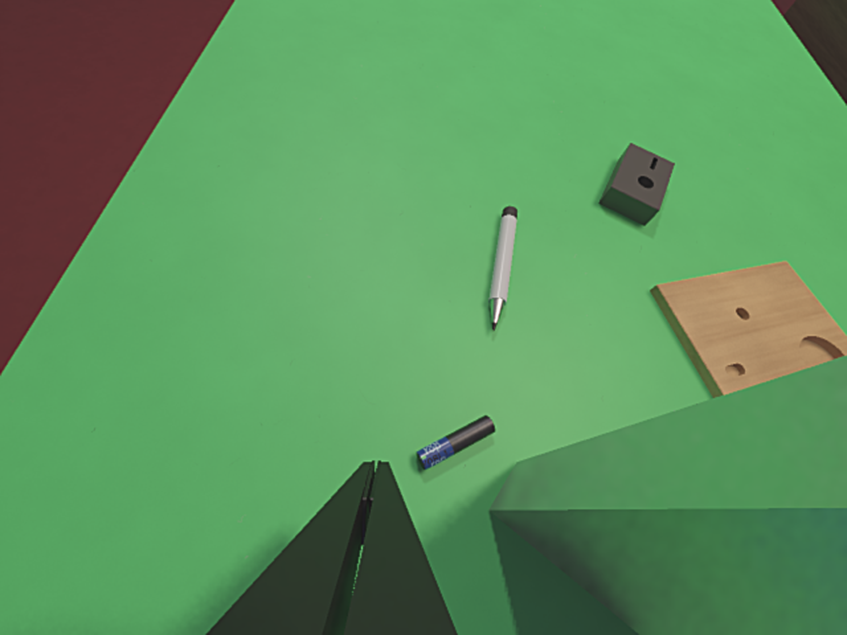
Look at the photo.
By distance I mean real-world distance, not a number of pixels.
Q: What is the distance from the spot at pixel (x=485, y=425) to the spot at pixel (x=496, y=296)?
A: 8 cm
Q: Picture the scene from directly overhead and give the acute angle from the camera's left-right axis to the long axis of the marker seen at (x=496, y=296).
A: 78°
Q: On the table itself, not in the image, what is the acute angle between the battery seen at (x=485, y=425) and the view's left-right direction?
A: 27°
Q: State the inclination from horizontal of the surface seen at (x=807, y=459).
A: 90°
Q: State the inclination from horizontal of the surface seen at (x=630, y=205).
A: 89°
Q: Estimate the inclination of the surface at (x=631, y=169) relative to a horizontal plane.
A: 1°
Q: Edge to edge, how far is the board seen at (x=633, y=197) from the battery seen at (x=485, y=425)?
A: 21 cm
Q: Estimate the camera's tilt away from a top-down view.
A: 28°
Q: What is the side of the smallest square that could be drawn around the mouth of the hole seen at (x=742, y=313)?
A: 1 cm
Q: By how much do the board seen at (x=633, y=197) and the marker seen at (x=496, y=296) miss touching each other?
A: 8 cm
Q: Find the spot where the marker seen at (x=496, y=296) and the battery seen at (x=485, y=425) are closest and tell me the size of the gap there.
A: 5 cm
